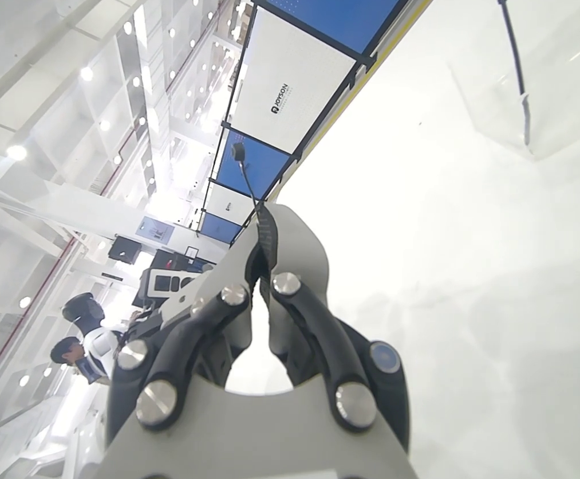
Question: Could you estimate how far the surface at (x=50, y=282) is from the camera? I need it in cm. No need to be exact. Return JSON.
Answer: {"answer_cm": 412}

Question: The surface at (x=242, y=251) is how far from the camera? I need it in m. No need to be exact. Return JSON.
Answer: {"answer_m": 0.11}

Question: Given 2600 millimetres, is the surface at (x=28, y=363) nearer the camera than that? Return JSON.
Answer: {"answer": false}

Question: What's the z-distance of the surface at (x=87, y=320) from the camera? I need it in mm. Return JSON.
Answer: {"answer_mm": 1368}

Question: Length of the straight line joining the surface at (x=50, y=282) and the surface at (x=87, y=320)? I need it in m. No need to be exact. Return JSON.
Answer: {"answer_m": 4.01}

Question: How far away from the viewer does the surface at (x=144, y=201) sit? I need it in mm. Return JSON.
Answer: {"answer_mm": 5532}

